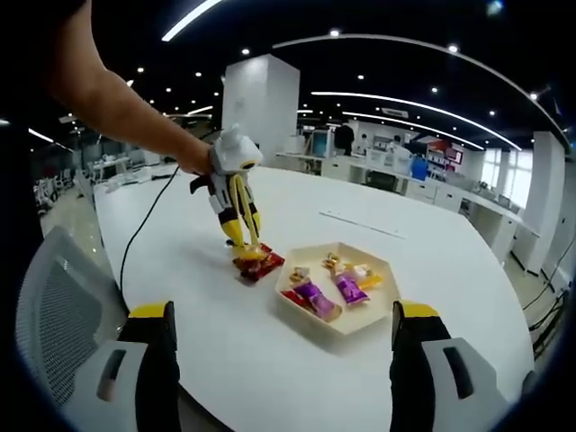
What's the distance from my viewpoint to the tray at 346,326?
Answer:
8.9 in.
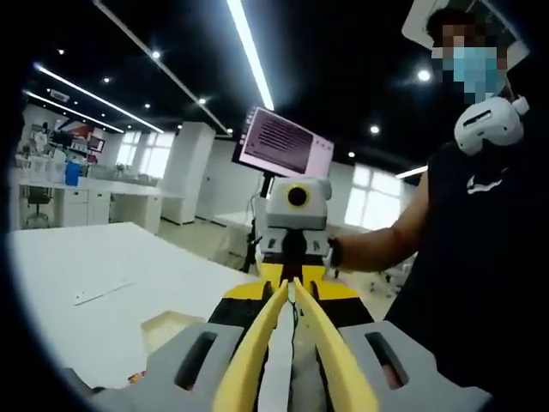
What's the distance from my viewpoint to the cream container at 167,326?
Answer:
12.5 in.
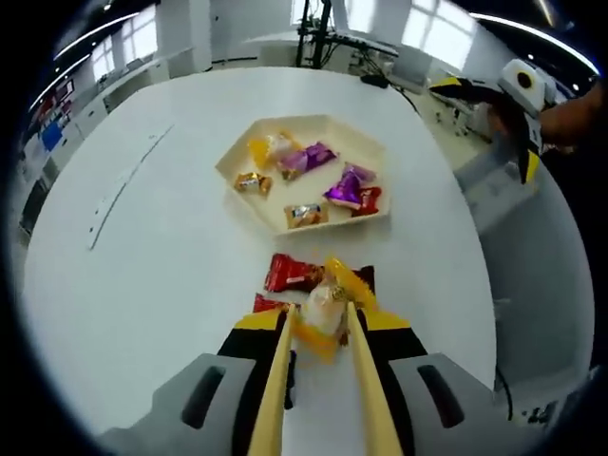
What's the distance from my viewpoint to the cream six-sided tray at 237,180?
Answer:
8.4 in.
